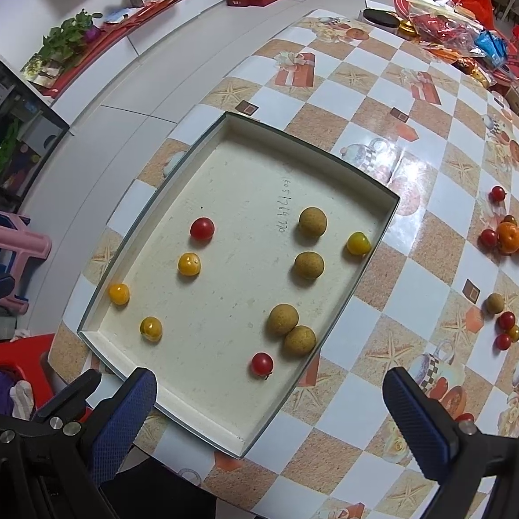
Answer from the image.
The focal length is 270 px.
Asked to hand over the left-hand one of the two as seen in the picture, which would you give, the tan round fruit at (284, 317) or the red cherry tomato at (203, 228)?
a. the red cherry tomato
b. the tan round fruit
a
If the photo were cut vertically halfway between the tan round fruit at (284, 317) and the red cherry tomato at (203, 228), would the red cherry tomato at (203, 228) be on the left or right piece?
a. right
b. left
b
